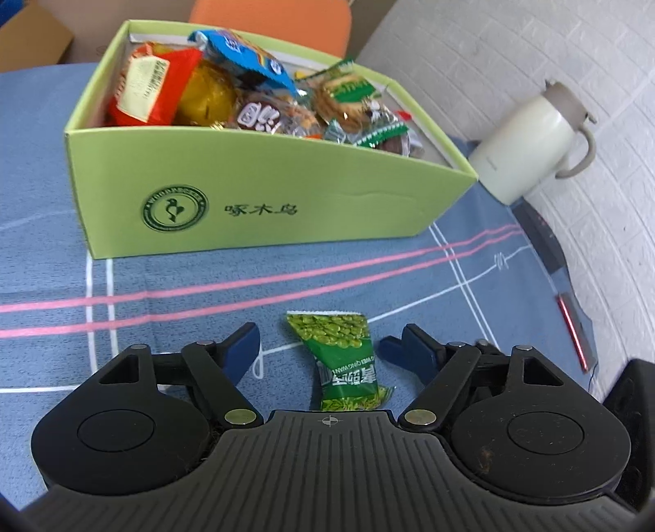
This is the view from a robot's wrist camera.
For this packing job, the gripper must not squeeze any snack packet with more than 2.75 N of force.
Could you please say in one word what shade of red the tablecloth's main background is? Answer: Blue
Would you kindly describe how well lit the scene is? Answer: The scene is brightly and fairly evenly lit.
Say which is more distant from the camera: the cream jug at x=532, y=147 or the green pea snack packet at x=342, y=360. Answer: the cream jug
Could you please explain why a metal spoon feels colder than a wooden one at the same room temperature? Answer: Metal conducts heat away from your hand faster than wood does.
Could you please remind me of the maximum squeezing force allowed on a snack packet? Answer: The maximum squeezing force allowed is 2.75 N.
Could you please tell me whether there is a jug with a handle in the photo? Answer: Yes, there is.
